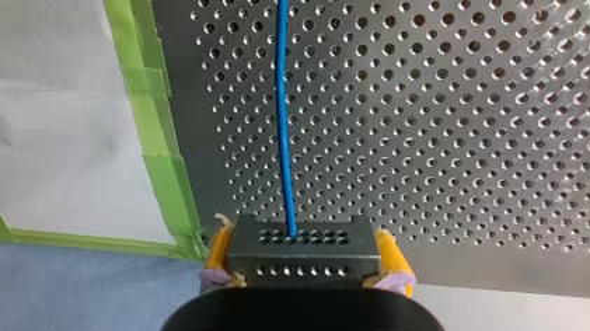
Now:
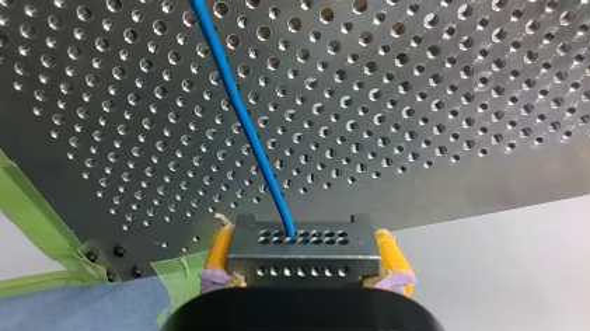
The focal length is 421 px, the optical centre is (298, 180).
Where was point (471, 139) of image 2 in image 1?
[538, 234]
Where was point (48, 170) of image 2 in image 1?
[204, 170]
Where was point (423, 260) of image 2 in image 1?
[467, 315]
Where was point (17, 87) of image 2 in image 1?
[213, 111]
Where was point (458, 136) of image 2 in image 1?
[529, 229]
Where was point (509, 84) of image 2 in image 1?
[580, 203]
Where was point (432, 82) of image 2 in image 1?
[522, 186]
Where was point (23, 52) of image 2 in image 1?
[230, 90]
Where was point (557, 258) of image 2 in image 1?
out of view
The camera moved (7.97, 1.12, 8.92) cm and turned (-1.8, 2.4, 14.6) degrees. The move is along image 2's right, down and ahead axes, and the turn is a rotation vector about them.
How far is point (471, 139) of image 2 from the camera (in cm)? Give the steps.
In image 1: (538, 234)
Lens distortion: small
With the camera's turn undone = (538, 234) rotated by (1.8, -2.4, -14.6) degrees = (519, 161)
Disparity in x = 519 - 471 = 48 px
Pixels from centre = 519 - 298 = 221 px
Depth = (focal length * move right - pixels from centre * move ahead) / disparity = (421 * 7.97 - 221 * 8.92) / 48 = (3355.37 - 1971.32) / 48 = 1384.05 / 48 = 28.8 cm
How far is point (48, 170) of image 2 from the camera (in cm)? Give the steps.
In image 1: (204, 170)
Lens distortion: small
With the camera's turn undone = (204, 170) rotated by (1.8, -2.4, -14.6) degrees = (184, 183)
Disparity in x = 184 - 48 = 136 px
Pixels from centre = 184 - 298 = -114 px
Depth = (focal length * move right - pixels from centre * move ahead) / disparity = (421 * 7.97 - (-114) * 8.92) / 136 = (3355.37 - (-1016.88)) / 136 = 4372.25 / 136 = 32.1 cm
